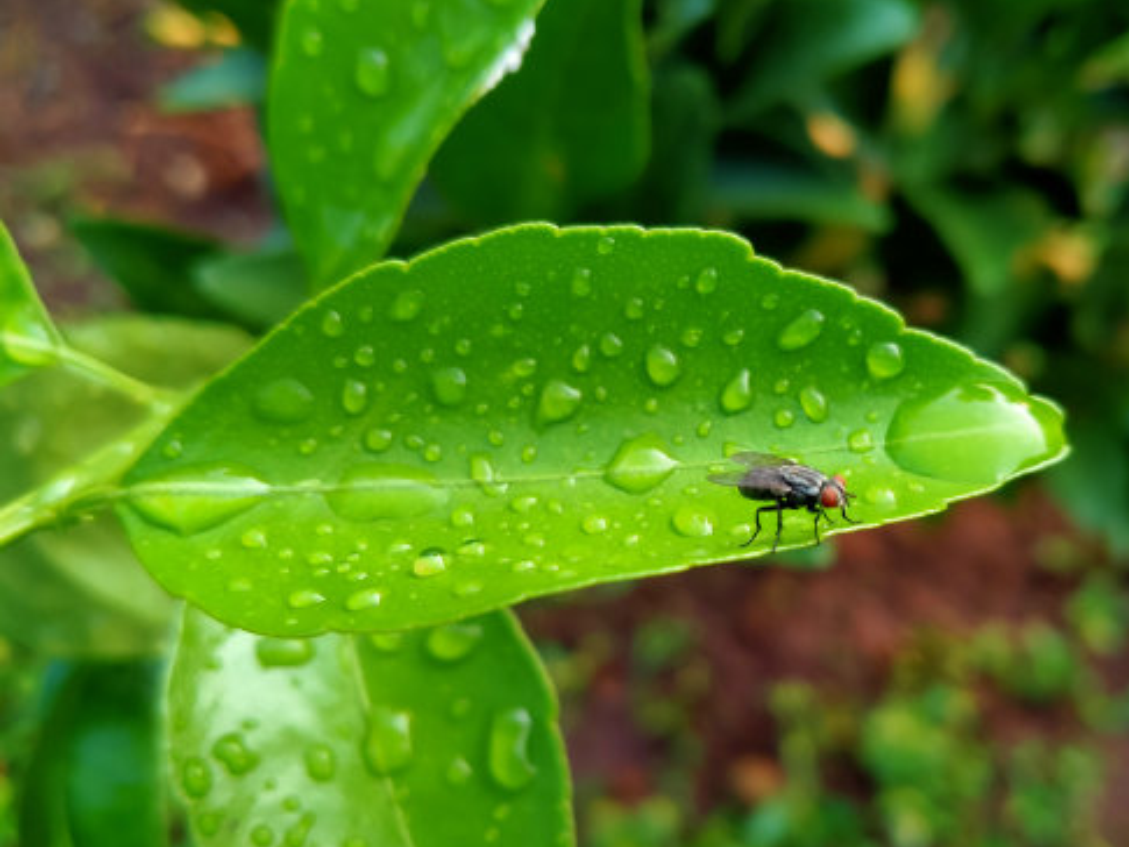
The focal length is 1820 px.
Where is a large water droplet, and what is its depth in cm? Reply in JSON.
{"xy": [964, 436], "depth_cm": 8.6}
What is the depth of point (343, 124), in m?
0.102
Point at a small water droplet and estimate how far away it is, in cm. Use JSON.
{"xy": [199, 496], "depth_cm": 8.7}
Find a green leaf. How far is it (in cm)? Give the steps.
Position in the image: (548, 429)
Edge pixels: (129, 485), (1016, 380)
Apparent span = √((1016 − 129)² + (485 − 380)²) = 893 px
True span ≈ 4.2 cm
Depth = focal length × true span ÷ apparent span = 1820 × 4.2 ÷ 893 = 8.6 cm
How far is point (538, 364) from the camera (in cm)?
8.8
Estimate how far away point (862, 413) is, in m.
0.087
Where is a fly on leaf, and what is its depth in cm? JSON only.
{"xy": [785, 489], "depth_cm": 9.6}
